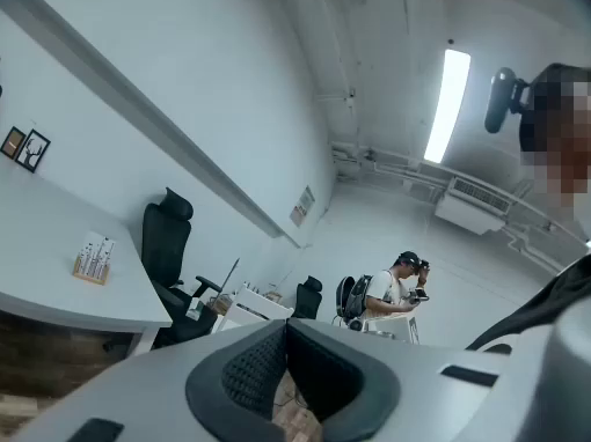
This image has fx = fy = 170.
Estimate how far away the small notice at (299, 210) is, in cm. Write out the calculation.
Actual size ≈ 52.3 cm
Edges: (293, 222), (311, 192)
Size in the image = sqrt((311 - 293)^2 + (222 - 192)^2) = 35 px
Depth = focal length * actual size / size in the image = 170 * 52.3 / 35 = 254.0 cm
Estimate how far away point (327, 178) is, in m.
2.736
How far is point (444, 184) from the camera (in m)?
1.880
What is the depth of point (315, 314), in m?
2.418
